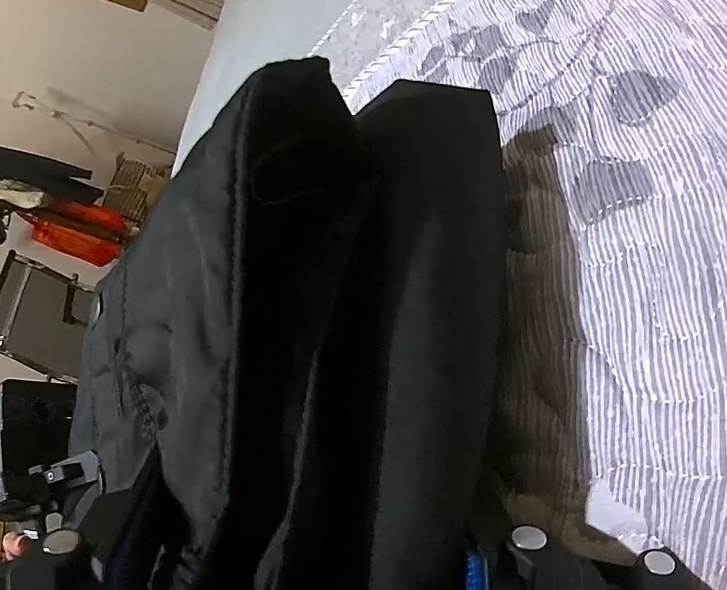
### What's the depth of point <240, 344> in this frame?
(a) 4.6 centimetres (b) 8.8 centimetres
b

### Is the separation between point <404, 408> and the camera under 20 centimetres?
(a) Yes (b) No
a

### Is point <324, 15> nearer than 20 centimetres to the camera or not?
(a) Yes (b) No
b

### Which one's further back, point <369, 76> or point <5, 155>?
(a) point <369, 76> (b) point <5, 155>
b

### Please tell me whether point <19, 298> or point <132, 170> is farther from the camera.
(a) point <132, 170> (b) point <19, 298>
a

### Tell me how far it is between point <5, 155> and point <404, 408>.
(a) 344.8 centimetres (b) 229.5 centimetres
b

